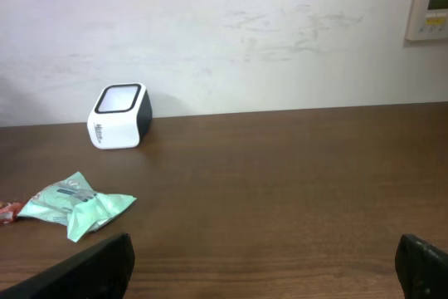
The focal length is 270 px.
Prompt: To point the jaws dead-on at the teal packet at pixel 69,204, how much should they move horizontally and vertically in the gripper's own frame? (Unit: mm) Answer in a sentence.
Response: In gripper coordinates, pointing the fingers straight at the teal packet at pixel 69,204 calls for a shift of 237 mm to the left and 126 mm down.

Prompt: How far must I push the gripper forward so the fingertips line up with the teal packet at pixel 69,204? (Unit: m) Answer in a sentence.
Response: Moving straight along its axis, the tool tip reaches the level of the teal packet at pixel 69,204 after 0.193 m.

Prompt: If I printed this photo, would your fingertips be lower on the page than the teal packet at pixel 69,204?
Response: Yes.

